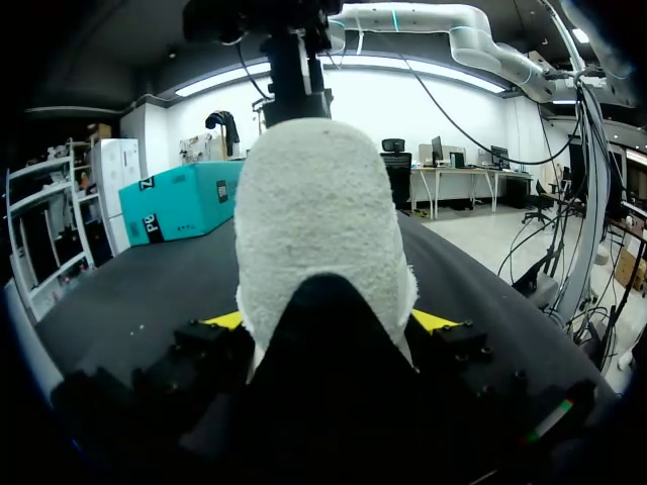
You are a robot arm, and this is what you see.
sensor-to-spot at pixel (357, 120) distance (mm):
2881
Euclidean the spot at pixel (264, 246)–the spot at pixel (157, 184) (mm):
472
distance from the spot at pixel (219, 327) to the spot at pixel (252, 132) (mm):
3319
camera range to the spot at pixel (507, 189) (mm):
3078
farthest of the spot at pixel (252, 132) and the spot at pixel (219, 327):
spot at pixel (252, 132)
